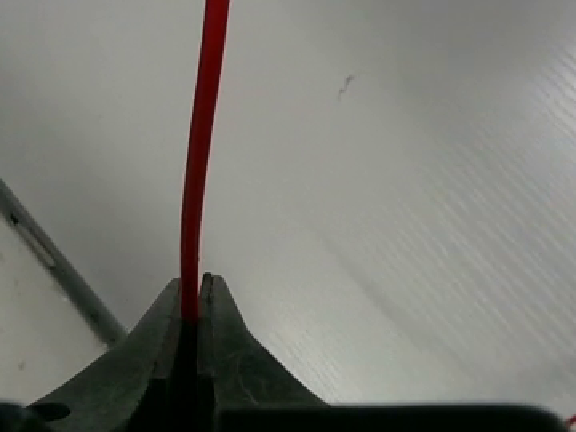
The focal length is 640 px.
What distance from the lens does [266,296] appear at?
1.135ft

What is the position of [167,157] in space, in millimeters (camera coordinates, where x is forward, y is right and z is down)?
(350, -68, -33)

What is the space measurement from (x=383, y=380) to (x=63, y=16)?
270 millimetres

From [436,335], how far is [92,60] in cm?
24.1

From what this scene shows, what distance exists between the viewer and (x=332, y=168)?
333 mm

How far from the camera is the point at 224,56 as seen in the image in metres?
0.34

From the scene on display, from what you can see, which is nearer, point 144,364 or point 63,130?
point 144,364

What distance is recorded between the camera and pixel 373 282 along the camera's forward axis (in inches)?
13.15

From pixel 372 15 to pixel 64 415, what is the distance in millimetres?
290

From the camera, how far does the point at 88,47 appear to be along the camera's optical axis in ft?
1.16

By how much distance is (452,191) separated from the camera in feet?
1.06

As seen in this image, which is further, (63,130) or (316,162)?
(63,130)

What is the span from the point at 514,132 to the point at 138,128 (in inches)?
7.73

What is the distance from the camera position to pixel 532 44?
310 mm

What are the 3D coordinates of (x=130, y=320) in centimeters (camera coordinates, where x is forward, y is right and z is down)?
(36.3, -9.2, 6.1)

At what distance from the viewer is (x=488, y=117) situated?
0.32m

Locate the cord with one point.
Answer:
(218,26)

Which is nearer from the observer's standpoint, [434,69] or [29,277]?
[434,69]
